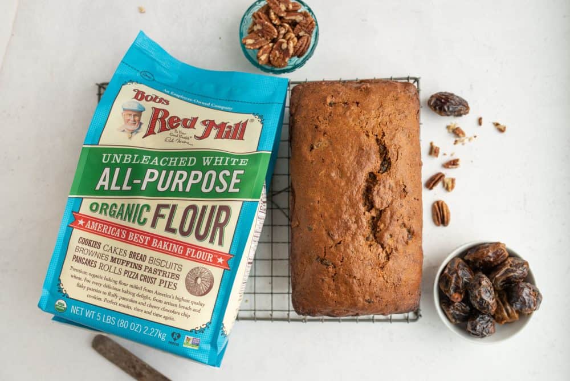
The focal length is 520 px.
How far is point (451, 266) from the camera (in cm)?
52.9
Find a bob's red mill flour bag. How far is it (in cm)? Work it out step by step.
Pixel: (166, 203)
Endpoints: (130, 337), (205, 71)
Size in pixels = √((205 − 130)² + (337 − 71)²) = 276 px
Physical size ≈ 26.0 cm
Distance = focal length × physical size / size in pixels = 520 × 26.0 / 276 = 49.0 cm
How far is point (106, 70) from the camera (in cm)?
59.4
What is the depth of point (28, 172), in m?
0.59
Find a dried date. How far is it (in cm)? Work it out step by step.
Pixel: (487, 255)
Endpoints: (465, 260), (508, 251)
Size in pixels = √((508 − 465)² + (260 − 251)²) = 44 px
Physical size ≈ 4.4 cm
Distance = focal length × physical size / size in pixels = 520 × 4.4 / 44 = 52.0 cm
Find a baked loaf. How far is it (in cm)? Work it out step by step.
Pixel: (355, 198)
Endpoints: (355, 82), (355, 315)
Size in pixels = 315 − 82 = 233 px
Physical size ≈ 21.7 cm
Distance = focal length × physical size / size in pixels = 520 × 21.7 / 233 = 48.4 cm
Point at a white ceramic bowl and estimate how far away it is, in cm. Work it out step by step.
Pixel: (461, 326)
Endpoints: (447, 256), (504, 340)
Size in pixels = √((504 − 447)² + (340 − 256)²) = 102 px
Physical size ≈ 10.3 cm
Distance = focal length × physical size / size in pixels = 520 × 10.3 / 102 = 52.5 cm
